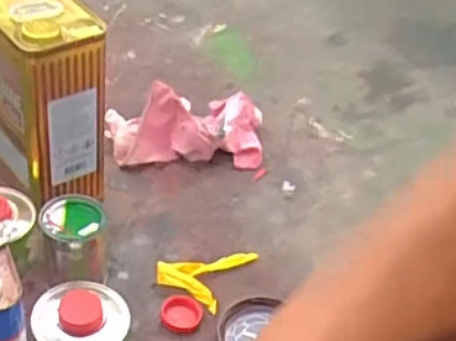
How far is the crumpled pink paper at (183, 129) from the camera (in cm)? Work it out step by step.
Edges: (104, 120), (262, 124)
Real size ~ 22.6 cm
Size in pixels = sqrt((262 - 104)**2 + (124 - 120)**2) = 158 px
Focal length ~ 720 px
Distance = focal length * real size / size in pixels = 720 * 22.6 / 158 = 103.0 cm
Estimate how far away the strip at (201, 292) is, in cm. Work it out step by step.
Edges: (155, 269), (258, 259)
Real size ~ 12.5 cm
Size in pixels = sqrt((258 - 155)**2 + (269 - 259)**2) = 103 px
Distance = focal length * real size / size in pixels = 720 * 12.5 / 103 = 87.4 cm
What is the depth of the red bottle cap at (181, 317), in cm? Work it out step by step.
Edges: (159, 314), (203, 314)
Real size ~ 5.1 cm
Size in pixels = 203 - 159 = 44 px
Distance = focal length * real size / size in pixels = 720 * 5.1 / 44 = 83.5 cm
